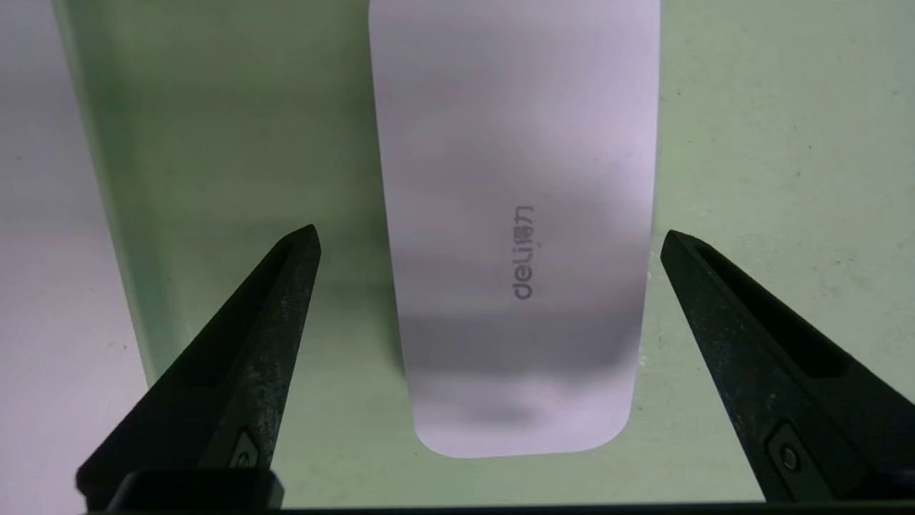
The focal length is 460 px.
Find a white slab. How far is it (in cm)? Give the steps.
Pixel: (511, 214)
Edges: (388, 228), (650, 228)
Apparent span = 650 - 388 = 262 px
Real span ≈ 5.9 cm
Depth = focal length × real span / apparent span = 460 × 5.9 / 262 = 10.4 cm
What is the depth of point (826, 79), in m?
0.124
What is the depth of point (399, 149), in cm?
9.9
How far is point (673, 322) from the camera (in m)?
0.146
